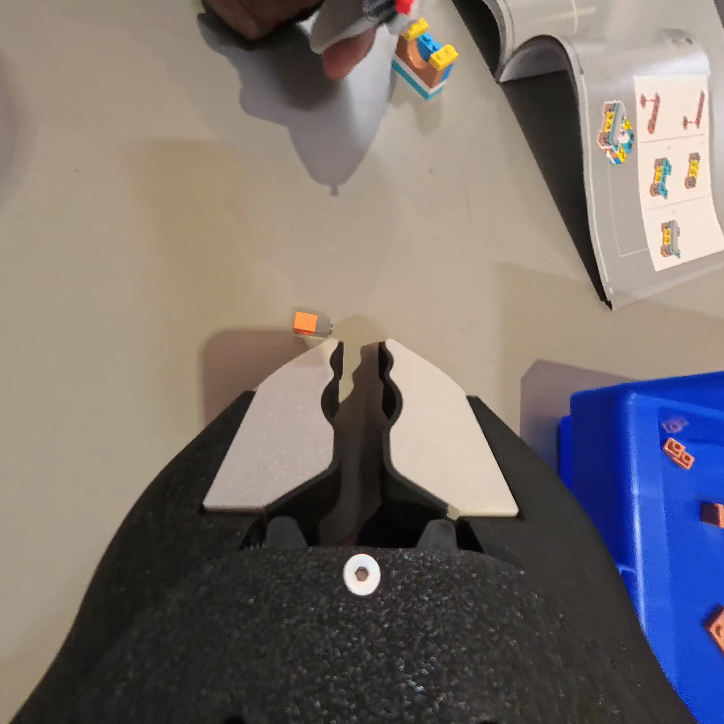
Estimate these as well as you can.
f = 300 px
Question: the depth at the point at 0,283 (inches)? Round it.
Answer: About 5in.

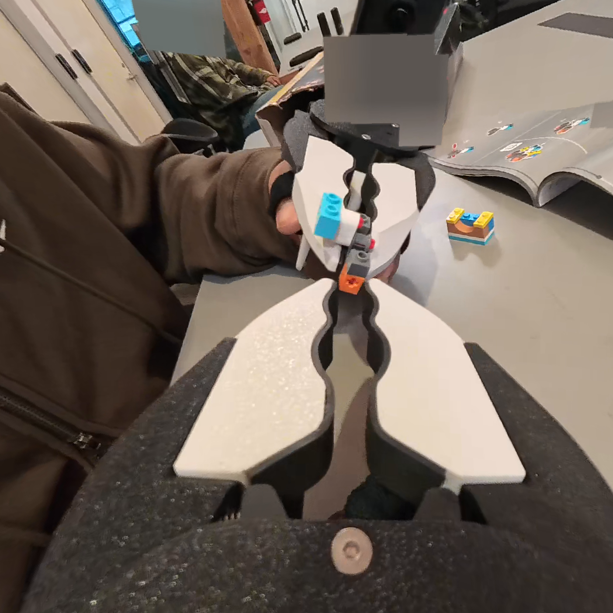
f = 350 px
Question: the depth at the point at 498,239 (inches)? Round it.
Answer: About 10in.

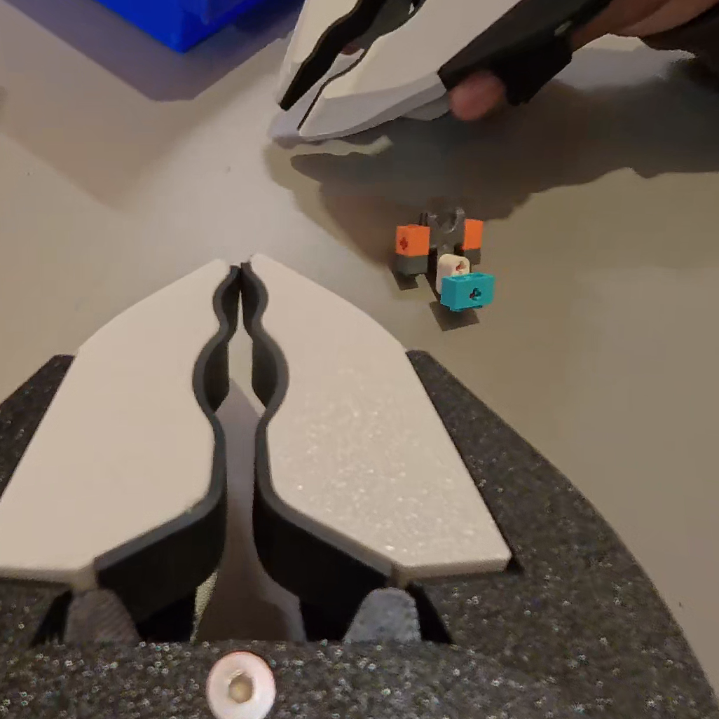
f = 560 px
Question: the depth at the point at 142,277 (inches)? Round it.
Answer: About 7in.

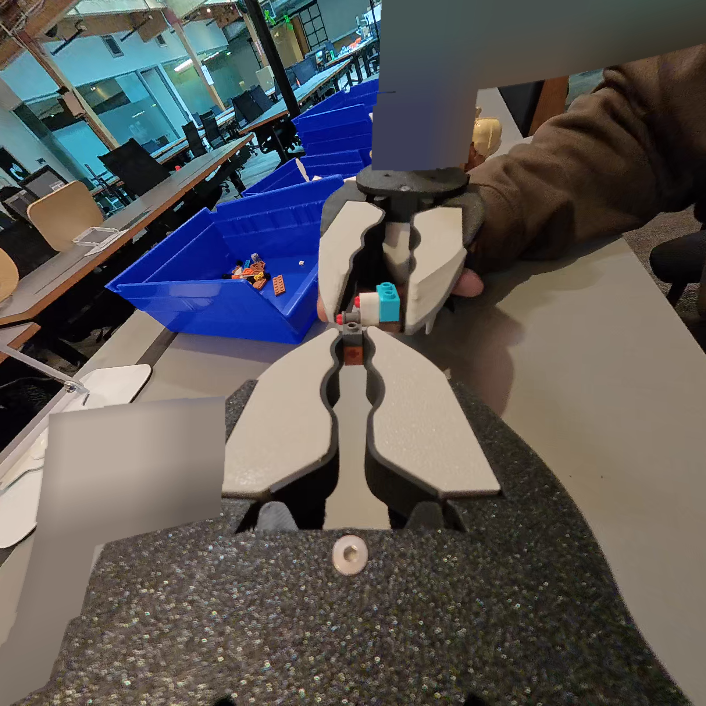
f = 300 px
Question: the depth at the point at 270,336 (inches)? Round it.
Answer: About 14in.

